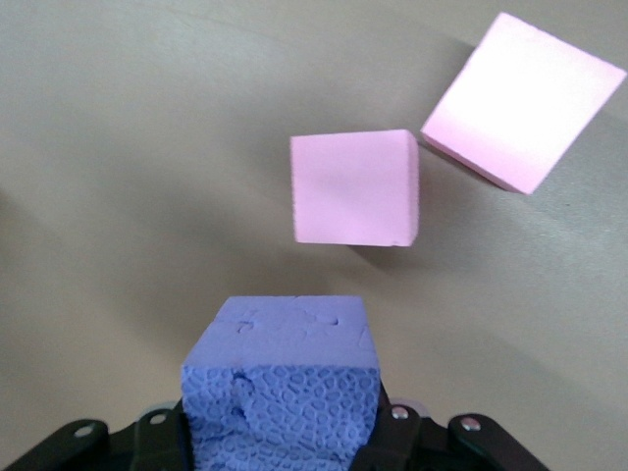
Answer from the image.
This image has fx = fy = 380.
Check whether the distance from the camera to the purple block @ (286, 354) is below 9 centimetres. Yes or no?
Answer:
No.
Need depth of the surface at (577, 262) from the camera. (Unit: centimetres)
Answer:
Approx. 22.2 centimetres.
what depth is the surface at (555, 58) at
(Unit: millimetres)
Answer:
Approx. 159 millimetres.
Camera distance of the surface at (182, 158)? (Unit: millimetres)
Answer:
Approx. 297 millimetres.
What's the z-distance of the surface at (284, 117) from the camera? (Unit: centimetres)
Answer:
Approx. 26.7 centimetres.
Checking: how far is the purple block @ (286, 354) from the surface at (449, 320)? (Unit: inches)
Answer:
Approx. 6.5 inches.
